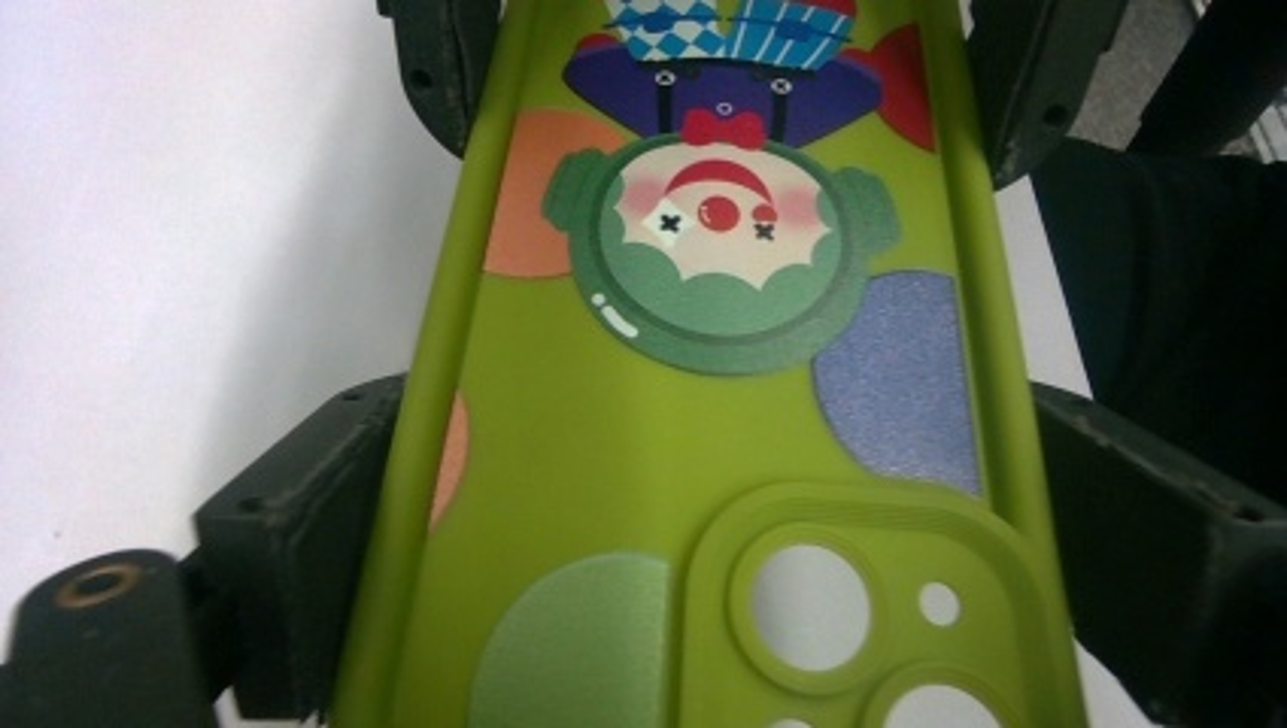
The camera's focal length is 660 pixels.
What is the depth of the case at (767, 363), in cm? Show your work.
Actual span ≈ 6.8 cm
Endpoints: (414, 363), (1024, 363)
Span in the image = 1024 − 414 = 610 px
Distance = focal length × actual span / span in the image = 660 × 6.8 / 610 = 7.4 cm
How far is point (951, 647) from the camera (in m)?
0.063
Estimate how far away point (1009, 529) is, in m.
0.065
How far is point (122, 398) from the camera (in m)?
0.171
